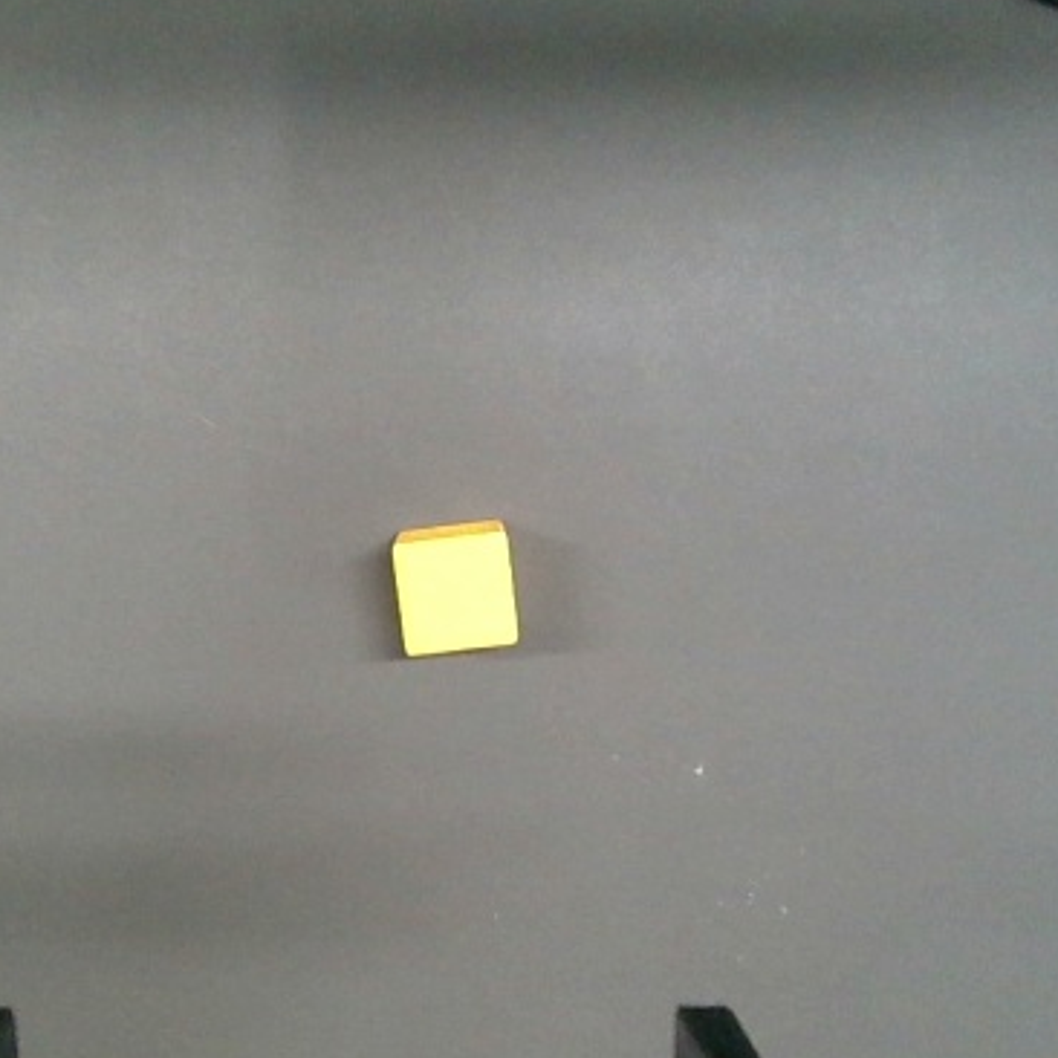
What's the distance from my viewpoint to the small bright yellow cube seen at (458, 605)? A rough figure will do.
48 centimetres
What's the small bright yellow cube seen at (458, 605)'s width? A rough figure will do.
5 centimetres
